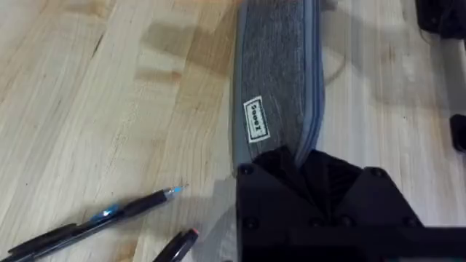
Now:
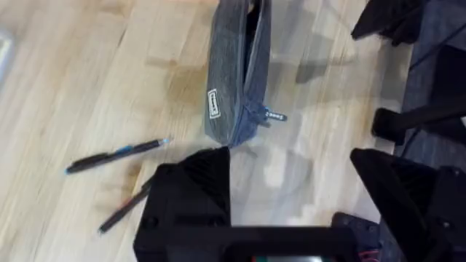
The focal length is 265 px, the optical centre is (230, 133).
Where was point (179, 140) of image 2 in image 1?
[197, 187]
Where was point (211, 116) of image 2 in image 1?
[252, 139]
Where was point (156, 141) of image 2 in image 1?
[162, 193]
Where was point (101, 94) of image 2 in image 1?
[66, 127]
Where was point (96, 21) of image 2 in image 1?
[58, 24]
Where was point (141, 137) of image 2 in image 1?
[134, 190]
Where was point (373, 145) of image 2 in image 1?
[462, 166]
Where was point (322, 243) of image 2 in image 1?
on the gripper
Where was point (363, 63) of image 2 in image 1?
[417, 63]
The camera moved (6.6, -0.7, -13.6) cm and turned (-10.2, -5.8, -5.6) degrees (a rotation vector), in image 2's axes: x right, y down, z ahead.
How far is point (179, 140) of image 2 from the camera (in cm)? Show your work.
Match in image 1: (197, 187)
Lens distortion: small
Without the rotation = (197, 187) rotated by (10.2, 5.8, 5.6) degrees = (222, 137)
Shift in x = 222 - 179 = 43 px
Pixels from centre = 222 - 230 = -8 px
Depth = (focal length × move right - pixels from centre × move ahead) / shift = (265 × 6.6 - (-8) × (-13.6)) / 43 = (1749 - 108.8) / 43 = 1640.2 / 43 = 38.1 cm
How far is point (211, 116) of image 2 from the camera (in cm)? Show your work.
Match in image 1: (252, 139)
Lens distortion: small
Without the rotation = (252, 139) rotated by (10.2, 5.8, 5.6) degrees = (281, 95)
Shift in x = 281 - 211 = 70 px
Pixels from centre = 281 - 230 = 51 px
Depth = (focal length × move right - pixels from centre × move ahead) / shift = (265 × 6.6 - 51 × (-13.6)) / 70 = (1749 - (-693.6)) / 70 = 2442.6 / 70 = 34.9 cm
